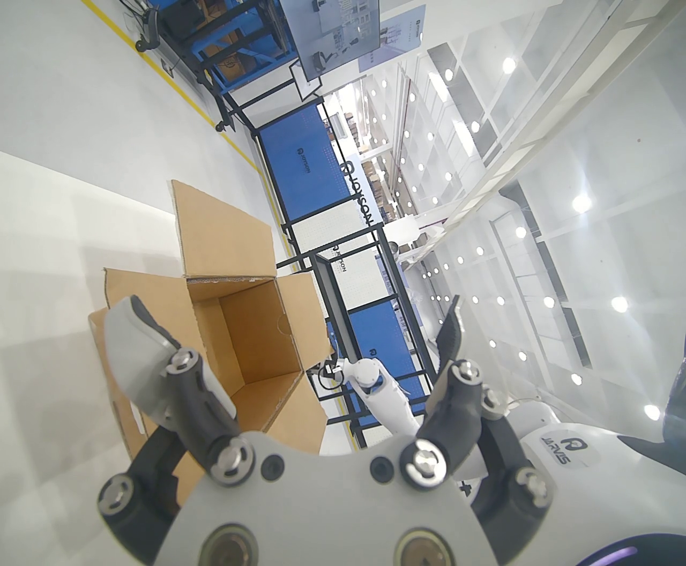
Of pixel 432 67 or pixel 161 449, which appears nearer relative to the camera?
pixel 161 449

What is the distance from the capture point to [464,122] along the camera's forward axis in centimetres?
440.0

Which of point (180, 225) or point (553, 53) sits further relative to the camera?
point (553, 53)

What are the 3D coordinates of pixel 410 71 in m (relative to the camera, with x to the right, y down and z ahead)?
(1.479, -3.855, 4.385)

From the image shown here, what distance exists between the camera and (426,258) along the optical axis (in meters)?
6.188

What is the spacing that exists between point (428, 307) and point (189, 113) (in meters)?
5.560

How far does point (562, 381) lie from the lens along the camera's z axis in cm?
457.1

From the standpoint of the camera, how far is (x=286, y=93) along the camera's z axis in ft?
10.126

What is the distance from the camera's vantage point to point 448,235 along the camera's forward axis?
608.8 cm

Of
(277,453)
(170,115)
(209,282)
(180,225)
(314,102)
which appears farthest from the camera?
(314,102)

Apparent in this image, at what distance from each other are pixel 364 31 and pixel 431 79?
9.032 feet

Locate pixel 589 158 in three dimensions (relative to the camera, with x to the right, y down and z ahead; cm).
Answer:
(373.3, -184.1, 334.9)

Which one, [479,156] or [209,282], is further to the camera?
[479,156]

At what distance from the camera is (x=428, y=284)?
6047mm

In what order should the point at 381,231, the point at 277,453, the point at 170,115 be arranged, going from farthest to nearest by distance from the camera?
the point at 170,115, the point at 381,231, the point at 277,453

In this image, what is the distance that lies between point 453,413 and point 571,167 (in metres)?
5.407

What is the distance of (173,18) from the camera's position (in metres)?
1.781

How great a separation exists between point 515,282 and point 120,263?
613.8 cm

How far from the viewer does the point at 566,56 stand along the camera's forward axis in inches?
113.27

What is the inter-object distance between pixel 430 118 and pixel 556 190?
2.562 meters

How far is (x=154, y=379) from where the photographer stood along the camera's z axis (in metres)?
0.078

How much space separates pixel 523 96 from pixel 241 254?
16.856 ft

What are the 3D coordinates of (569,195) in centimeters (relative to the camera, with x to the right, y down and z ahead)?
(374.9, -142.8, 373.9)
